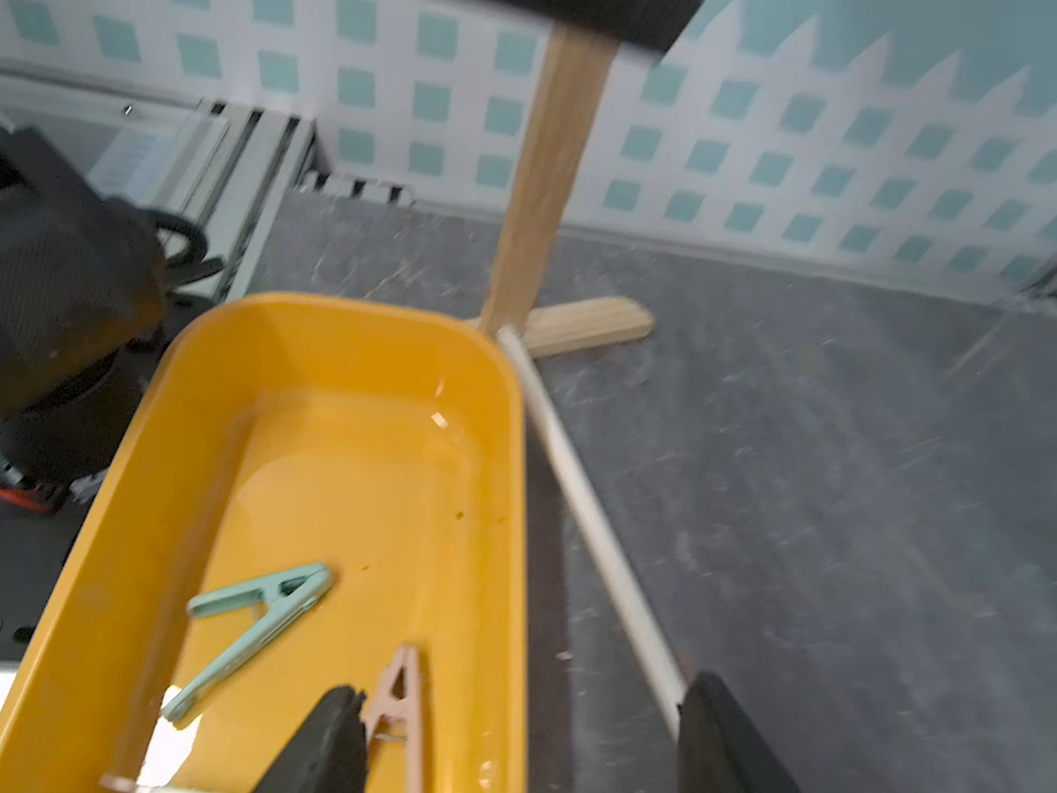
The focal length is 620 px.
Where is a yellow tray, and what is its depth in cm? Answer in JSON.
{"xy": [326, 430], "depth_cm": 34.0}
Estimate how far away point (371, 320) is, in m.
0.314
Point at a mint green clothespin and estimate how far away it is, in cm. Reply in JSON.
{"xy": [289, 592], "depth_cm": 28.8}
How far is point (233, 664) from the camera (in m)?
0.263
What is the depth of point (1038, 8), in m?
0.455
